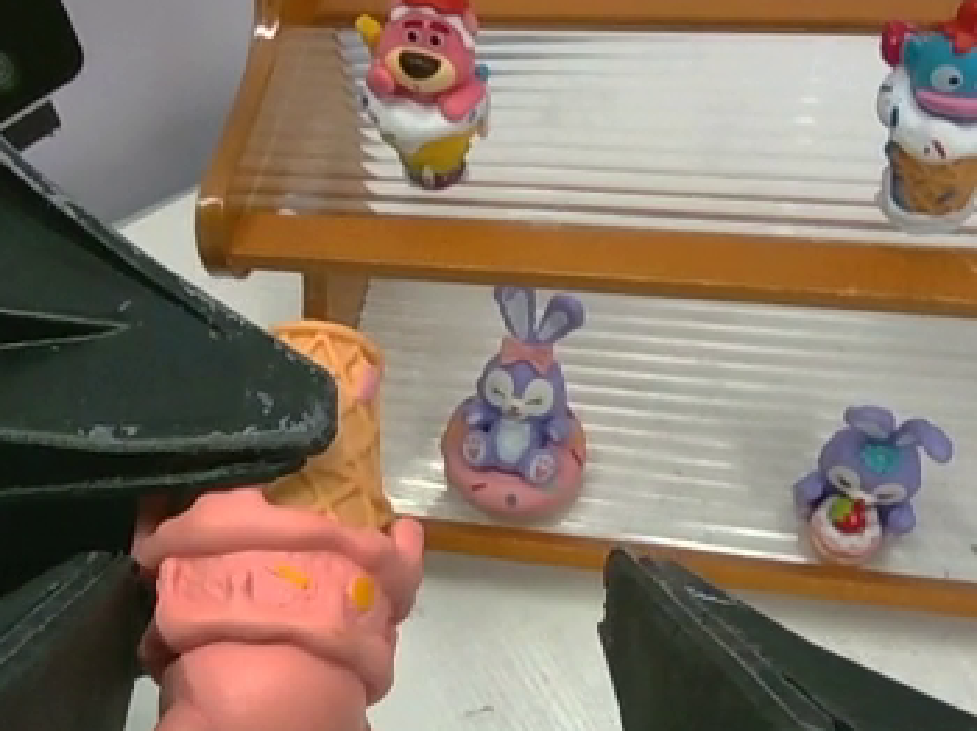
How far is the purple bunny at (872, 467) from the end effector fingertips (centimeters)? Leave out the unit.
32.4
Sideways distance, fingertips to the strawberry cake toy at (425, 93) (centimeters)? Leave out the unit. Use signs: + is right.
1.9
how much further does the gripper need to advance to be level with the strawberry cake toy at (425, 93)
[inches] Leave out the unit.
8.3
